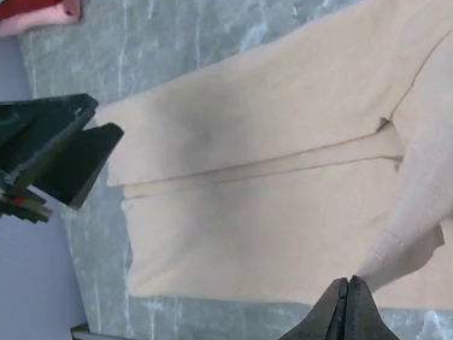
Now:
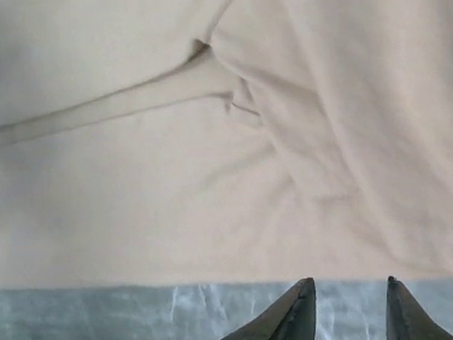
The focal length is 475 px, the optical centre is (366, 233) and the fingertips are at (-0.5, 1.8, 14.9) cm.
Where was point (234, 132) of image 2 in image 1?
[398, 186]
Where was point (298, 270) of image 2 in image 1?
[437, 301]
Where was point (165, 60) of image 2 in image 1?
[353, 130]
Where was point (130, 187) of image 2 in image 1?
[304, 223]
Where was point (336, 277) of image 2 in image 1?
out of view
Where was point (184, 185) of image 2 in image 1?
[350, 224]
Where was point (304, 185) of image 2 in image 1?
[449, 232]
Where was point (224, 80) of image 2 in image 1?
[398, 147]
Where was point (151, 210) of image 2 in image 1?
[318, 242]
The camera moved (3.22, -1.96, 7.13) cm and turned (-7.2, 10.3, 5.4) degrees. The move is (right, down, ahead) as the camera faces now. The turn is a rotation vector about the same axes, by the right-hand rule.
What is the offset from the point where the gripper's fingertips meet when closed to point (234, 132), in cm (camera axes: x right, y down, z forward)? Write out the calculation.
Match in image 1: (398, 186)
Lens distortion: small
Corrected for the turn = (398, 186) rotated by (7.2, -10.3, -5.4) degrees = (305, 125)
Shift in x = 305 − 234 = 71 px
Pixels from centre = 305 − 366 = -61 px
Depth = (focal length × move right − pixels from centre × move ahead) ÷ shift = (475 × 3.22 − (-61) × 7.13) ÷ 71 = (1529.5 − (-434.93)) ÷ 71 = 1964.43 ÷ 71 = 27.7 cm
Right of the camera = (x − centre x) × depth ÷ focal length = (234 − 366) × 27.7 ÷ 475 = -7.7 cm
Down from the camera = (y − centre y) × depth ÷ focal length = (132 − 233) × 27.7 ÷ 475 = -5.9 cm
Offset = (right, down, depth) − fingertips = (-7.7, -5.9, 27.7) − (-0.5, 1.8, 14.9) = (-7.2, -7.7, 12.8) cm
Would the fingertips close on that exact spot? no
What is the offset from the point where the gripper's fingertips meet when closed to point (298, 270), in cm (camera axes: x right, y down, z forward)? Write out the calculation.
Match in image 1: (437, 301)
Lens distortion: small
Corrected for the turn = (437, 301) rotated by (7.2, -10.3, -5.4) degrees = (354, 238)
Shift in x = 354 − 298 = 56 px
Pixels from centre = 354 − 366 = -12 px
Depth = (focal length × move right − pixels from centre × move ahead) ÷ shift = (475 × 3.22 − (-12) × 7.13) ÷ 56 = (1529.5 − (-85.56)) ÷ 56 = 1615.06 ÷ 56 = 28.8 cm
Right of the camera = (x − centre x) × depth ÷ focal length = (298 − 366) × 28.8 ÷ 475 = -4.1 cm
Down from the camera = (y − centre y) × depth ÷ focal length = (270 − 233) × 28.8 ÷ 475 = 2.2 cm
Offset = (right, down, depth) − fingertips = (-4.1, 2.2, 28.8) − (-0.5, 1.8, 14.9) = (-3.6, 0.4, 13.9) cm
Would the fingertips close on that exact spot? no
